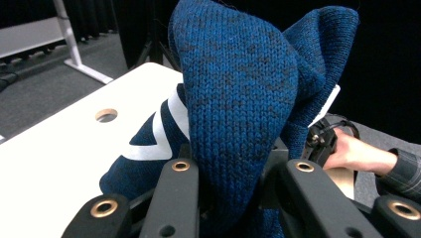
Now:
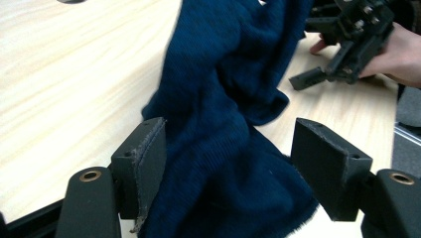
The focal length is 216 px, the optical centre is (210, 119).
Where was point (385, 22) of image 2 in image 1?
[329, 137]
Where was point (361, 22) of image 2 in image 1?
[315, 135]
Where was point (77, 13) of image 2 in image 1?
[112, 130]
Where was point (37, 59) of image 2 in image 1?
[91, 176]
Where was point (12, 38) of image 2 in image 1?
[71, 160]
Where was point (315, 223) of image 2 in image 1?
out of view
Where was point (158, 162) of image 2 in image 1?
on the gripper
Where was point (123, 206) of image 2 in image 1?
on the gripper
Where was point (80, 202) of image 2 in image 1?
on the gripper
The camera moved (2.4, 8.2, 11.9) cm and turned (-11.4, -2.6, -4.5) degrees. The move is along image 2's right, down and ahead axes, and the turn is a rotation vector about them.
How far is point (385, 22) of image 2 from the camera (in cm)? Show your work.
In image 1: (329, 137)
Lens distortion: small
With the camera's turn undone = (329, 137) rotated by (11.4, 2.6, 4.5) degrees = (342, 104)
Parallax in y = 104 - 22 = 82 px
Pixels from centre = 104 - 119 = -15 px
Depth = (focal length × move down - pixels from centre × move ahead) / parallax = (216 × 8.2 - (-15) × 11.9) / 82 = (1771.2 - (-178.5)) / 82 = 1949.7 / 82 = 23.8 cm
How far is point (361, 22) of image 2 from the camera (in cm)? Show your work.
In image 1: (315, 135)
Lens distortion: small
With the camera's turn undone = (315, 135) rotated by (11.4, 2.6, 4.5) degrees = (328, 101)
Parallax in y = 101 - 22 = 79 px
Pixels from centre = 101 - 119 = -18 px
Depth = (focal length × move down - pixels from centre × move ahead) / parallax = (216 × 8.2 - (-18) × 11.9) / 79 = (1771.2 - (-214.2)) / 79 = 1985.4 / 79 = 25.1 cm
